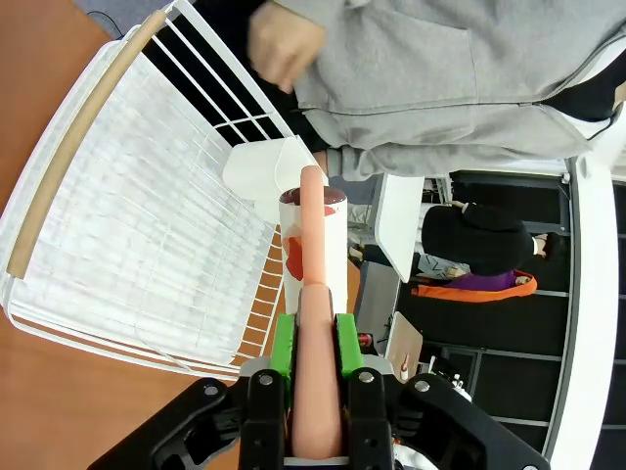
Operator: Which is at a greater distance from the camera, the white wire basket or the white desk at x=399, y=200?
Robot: The white desk
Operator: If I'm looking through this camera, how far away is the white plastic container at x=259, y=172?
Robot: 17.0 in
